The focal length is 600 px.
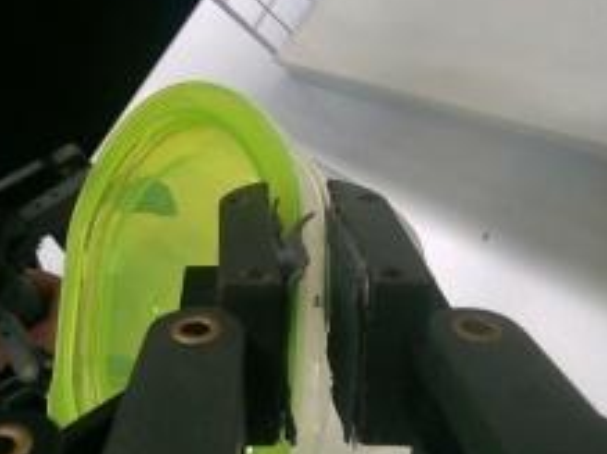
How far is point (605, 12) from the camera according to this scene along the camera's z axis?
230 millimetres

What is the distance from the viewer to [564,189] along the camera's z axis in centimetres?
22.8

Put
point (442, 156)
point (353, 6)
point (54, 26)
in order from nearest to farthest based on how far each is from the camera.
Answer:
point (442, 156), point (353, 6), point (54, 26)

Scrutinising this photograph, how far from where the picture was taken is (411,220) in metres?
0.267

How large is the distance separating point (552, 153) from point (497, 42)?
0.055 meters

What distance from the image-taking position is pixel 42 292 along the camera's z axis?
332mm

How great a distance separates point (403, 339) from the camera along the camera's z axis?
0.272 feet

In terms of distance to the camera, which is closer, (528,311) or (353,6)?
(528,311)

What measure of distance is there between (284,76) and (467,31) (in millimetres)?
138

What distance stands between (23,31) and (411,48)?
36.73 inches

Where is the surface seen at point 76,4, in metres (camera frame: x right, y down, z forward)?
(-0.405, -0.398, 1.022)

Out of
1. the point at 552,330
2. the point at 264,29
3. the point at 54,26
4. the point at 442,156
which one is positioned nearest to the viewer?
the point at 552,330

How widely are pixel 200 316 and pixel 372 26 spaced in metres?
0.272

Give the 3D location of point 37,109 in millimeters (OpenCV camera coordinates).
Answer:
(-493, -218, 1066)

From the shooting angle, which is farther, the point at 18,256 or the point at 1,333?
the point at 18,256

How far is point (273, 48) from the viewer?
368 mm

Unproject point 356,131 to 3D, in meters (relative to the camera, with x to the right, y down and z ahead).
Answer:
(0.026, -0.050, 0.313)

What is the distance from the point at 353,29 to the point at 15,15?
883 mm

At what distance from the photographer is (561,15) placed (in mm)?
242

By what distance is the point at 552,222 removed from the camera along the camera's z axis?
0.741ft

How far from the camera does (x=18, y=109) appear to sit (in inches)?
41.33

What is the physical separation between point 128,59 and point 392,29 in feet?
2.979

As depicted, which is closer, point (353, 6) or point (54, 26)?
point (353, 6)
